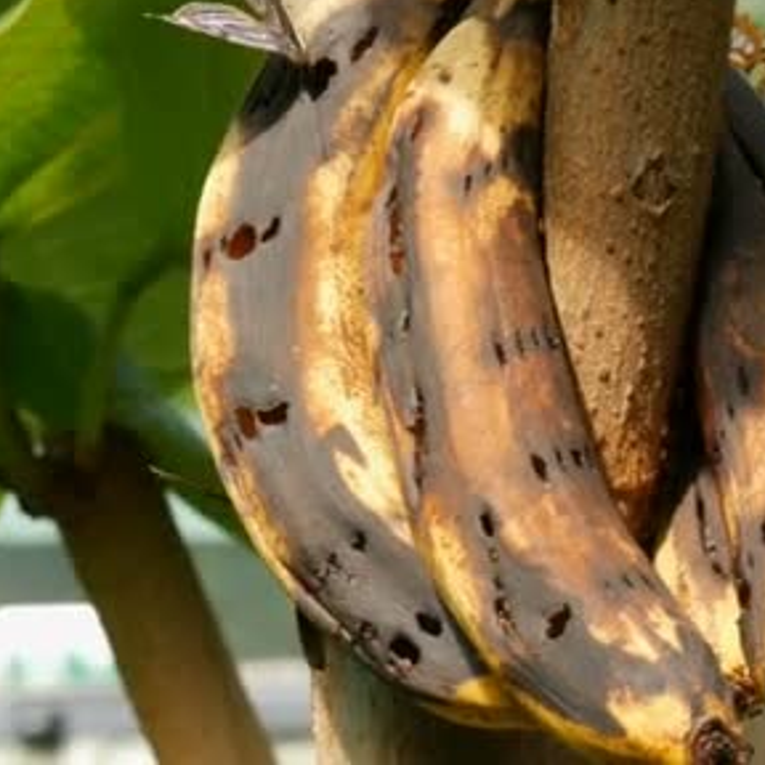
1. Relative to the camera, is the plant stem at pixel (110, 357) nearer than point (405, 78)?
no
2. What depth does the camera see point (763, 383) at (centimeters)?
91.9 cm
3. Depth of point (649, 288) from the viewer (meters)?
0.926 m
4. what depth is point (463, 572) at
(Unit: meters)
0.869 m
